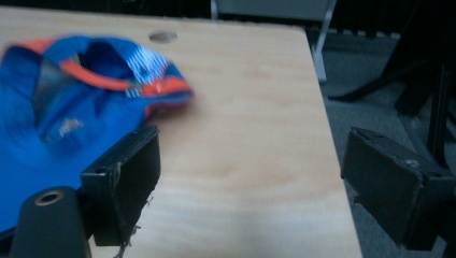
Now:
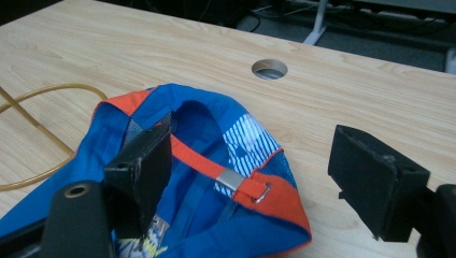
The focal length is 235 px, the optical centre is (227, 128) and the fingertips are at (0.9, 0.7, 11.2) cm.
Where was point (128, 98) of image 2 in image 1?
[36, 42]
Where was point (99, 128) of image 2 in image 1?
[10, 71]
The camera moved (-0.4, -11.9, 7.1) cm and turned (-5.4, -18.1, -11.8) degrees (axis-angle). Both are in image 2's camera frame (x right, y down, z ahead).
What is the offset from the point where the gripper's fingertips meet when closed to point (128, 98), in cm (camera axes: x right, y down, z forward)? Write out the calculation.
Same point in image 1: (36, 42)
Lens distortion: small
Corrected for the turn = (36, 42) rotated by (5.4, 18.1, 11.8) degrees = (151, 6)
Parallax in y = 6 − 98 = -92 px
Pixels from centre = 6 − 128 = -122 px
Depth = (focal length × move down − pixels from centre × move ahead) ÷ parallax = (235 × (-11.9) − (-122) × 7.1) ÷ (-92) = (-2796.5 − (-866.2)) ÷ (-92) = -1930.3 ÷ (-92) = 21.0 cm
Right of the camera = (x − centre x) × depth ÷ focal length = (128 − 227) × 21.0 ÷ 235 = -8.8 cm
Down from the camera = (y − centre y) × depth ÷ focal length = (98 − 128) × 21.0 ÷ 235 = -2.7 cm
Offset = (right, down, depth) − fingertips = (-8.8, -2.7, 21.0) − (0.9, 0.7, 11.2) = (-9.7, -3.4, 9.8) cm
Between the fingers? no
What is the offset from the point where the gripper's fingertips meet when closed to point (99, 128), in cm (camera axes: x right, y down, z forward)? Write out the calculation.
Same point in image 1: (10, 71)
Lens distortion: small
Corrected for the turn = (10, 71) rotated by (5.4, 18.1, 11.8) degrees = (129, 30)
Parallax in y = 30 − 128 = -98 px
Pixels from centre = 30 − 128 = -98 px
Depth = (focal length × move down − pixels from centre × move ahead) ÷ parallax = (235 × (-11.9) − (-98) × 7.1) ÷ (-98) = (-2796.5 − (-695.8)) ÷ (-98) = -2100.7 ÷ (-98) = 21.4 cm
Right of the camera = (x − centre x) × depth ÷ focal length = (99 − 227) × 21.4 ÷ 235 = -11.7 cm
Down from the camera = (y − centre y) × depth ÷ focal length = (128 − 128) × 21.4 ÷ 235 = 0.0 cm
Offset = (right, down, depth) − fingertips = (-11.7, 0.0, 21.4) − (0.9, 0.7, 11.2) = (-12.6, -0.7, 10.2) cm
Between the fingers? no
